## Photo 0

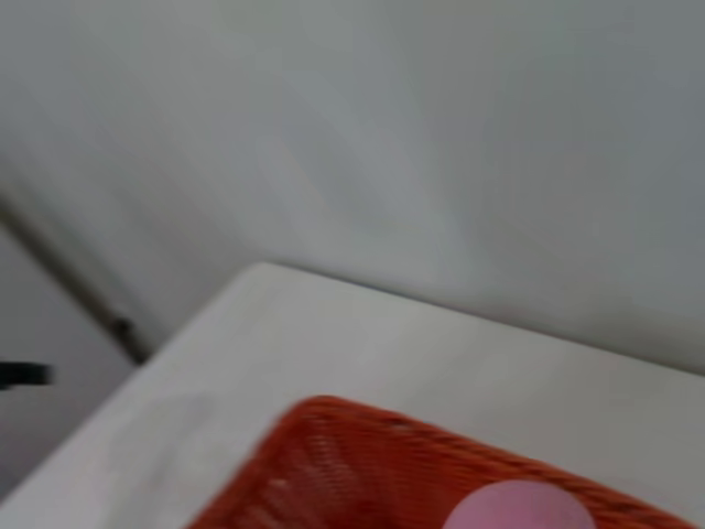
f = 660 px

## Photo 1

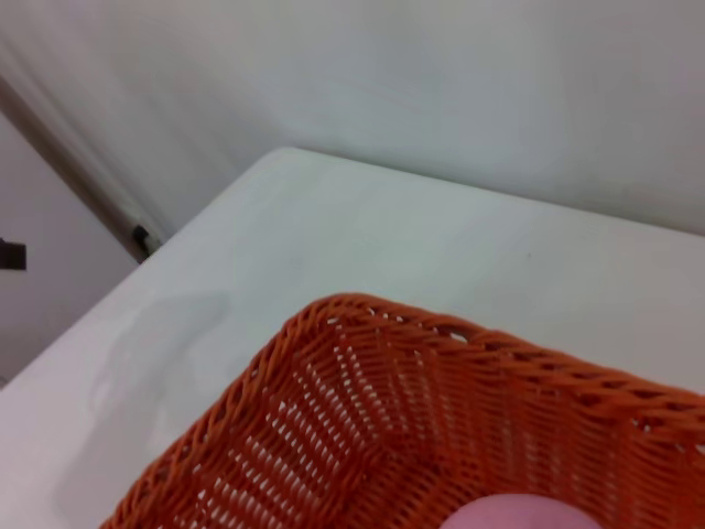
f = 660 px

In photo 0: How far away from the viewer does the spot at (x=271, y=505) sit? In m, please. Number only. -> 0.437
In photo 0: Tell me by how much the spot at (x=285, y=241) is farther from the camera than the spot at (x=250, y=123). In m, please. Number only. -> 0.141
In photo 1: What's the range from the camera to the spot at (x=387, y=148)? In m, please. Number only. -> 0.549
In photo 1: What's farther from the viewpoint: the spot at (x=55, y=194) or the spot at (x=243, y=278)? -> spot at (x=55, y=194)
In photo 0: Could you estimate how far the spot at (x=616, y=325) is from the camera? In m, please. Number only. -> 0.480
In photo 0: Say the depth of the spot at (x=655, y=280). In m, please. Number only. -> 0.426
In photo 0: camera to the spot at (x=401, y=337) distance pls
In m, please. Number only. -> 0.592
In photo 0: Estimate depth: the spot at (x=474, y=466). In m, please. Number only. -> 0.374
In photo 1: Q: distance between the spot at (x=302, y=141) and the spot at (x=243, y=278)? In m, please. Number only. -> 0.178
